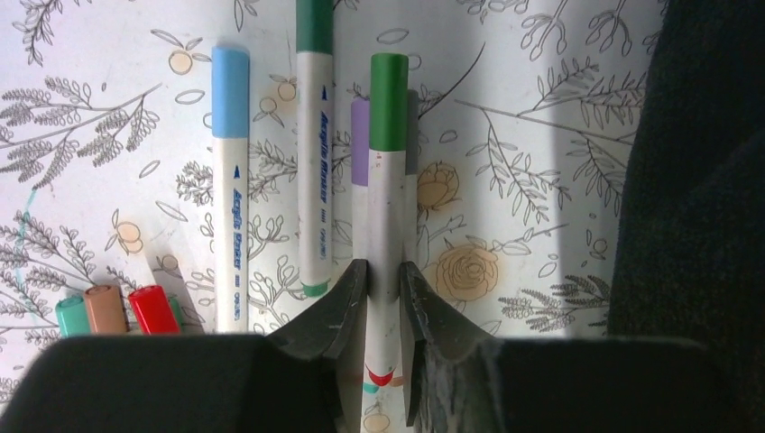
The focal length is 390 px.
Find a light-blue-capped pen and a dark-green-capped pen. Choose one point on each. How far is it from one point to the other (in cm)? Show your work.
Light-blue-capped pen: pixel (230, 180), depth: about 14.6 cm
Dark-green-capped pen: pixel (314, 135), depth: about 13.8 cm
Gap across the image: about 3.6 cm
Depth gap = 14.6 - 13.8 = 0.8 cm
Total distance = sqrt(gap across the image^2 + depth gap^2) = sqrt(3.6^2 + 0.8^2) = 3.7 cm
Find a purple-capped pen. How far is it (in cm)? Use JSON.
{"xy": [359, 145], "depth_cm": 14.1}
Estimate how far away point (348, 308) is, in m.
0.10
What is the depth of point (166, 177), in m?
0.15
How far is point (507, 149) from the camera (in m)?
0.15
